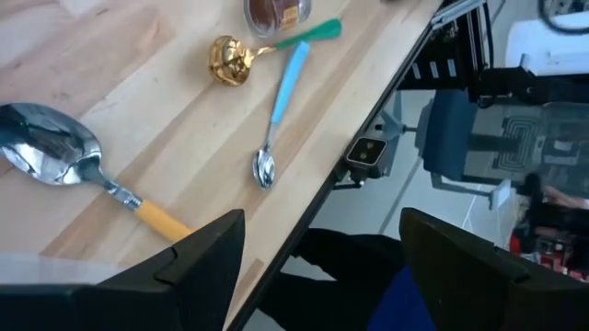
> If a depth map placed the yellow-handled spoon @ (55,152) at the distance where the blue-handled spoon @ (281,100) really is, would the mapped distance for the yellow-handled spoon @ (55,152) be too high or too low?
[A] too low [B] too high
B
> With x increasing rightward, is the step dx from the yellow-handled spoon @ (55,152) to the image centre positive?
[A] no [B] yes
B
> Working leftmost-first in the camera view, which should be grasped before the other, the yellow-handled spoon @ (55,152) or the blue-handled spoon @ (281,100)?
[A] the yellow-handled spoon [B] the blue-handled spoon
A
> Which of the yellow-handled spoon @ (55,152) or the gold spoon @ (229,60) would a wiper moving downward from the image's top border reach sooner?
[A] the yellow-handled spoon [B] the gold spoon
B
